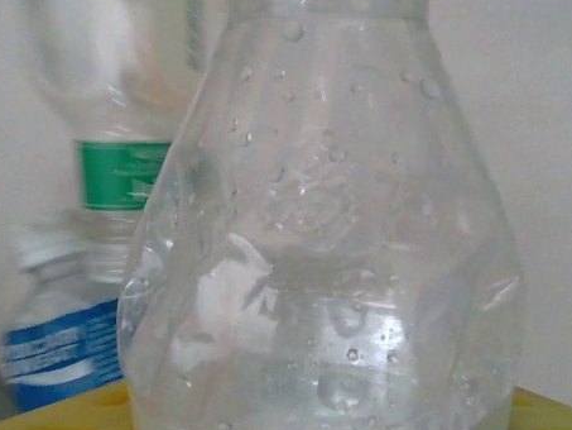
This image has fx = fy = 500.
Jaw opening for the green-and-white label at (119, 171)? Answer in cm. Digits only. 2.9
Tell me the distance from the viewpoint to the green-and-white label at (119, 171). Answer in cm. Digits only. 19.4
